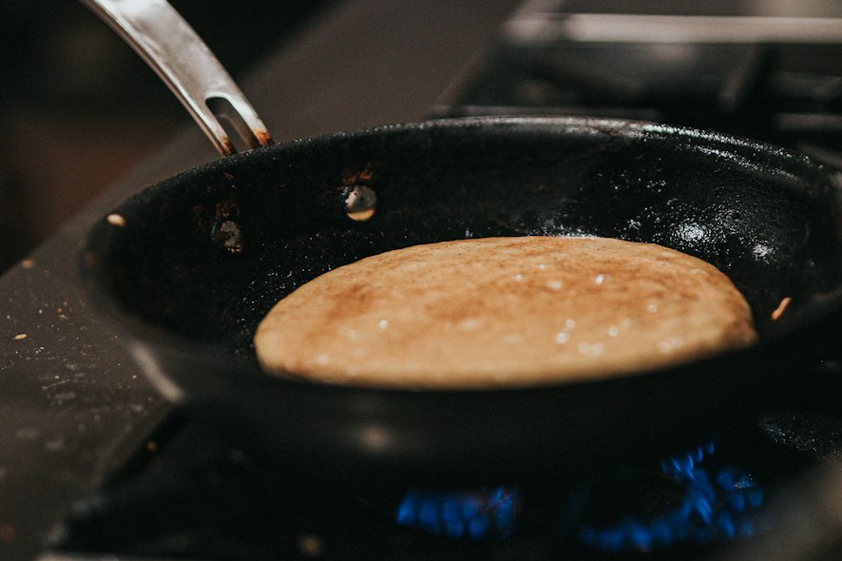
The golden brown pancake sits 0.708 metres from the camera.
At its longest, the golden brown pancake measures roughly 0.152 metres.
